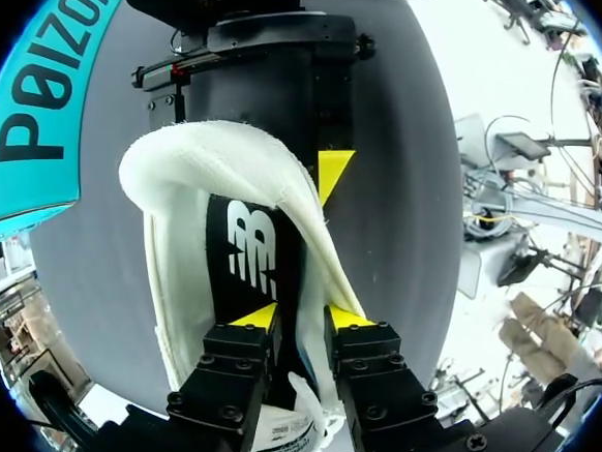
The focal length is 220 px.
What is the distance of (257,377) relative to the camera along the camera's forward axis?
63 mm

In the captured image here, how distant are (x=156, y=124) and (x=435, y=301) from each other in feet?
0.888

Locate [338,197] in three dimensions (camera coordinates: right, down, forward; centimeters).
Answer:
(2.7, -2.1, 15.5)

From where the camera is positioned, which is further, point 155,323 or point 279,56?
point 155,323

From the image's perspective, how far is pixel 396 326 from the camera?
178 mm

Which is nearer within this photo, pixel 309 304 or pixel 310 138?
pixel 309 304

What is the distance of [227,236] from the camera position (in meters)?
0.125

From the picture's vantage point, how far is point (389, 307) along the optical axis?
17.4 centimetres

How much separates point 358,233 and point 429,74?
0.161 meters

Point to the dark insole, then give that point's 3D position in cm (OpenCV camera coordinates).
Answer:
(245, 248), at (-3.2, 1.3, 12.5)

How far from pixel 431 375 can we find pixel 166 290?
12.34 inches

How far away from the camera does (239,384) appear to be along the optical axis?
0.187 ft

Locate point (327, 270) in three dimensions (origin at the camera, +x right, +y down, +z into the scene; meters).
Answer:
(0.012, 0.021, 0.100)

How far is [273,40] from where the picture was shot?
0.078 meters

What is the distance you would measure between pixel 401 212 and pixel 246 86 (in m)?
0.156

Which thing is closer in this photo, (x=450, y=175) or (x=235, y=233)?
(x=235, y=233)

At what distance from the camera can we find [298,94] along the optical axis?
141mm

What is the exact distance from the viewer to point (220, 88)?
0.456 ft
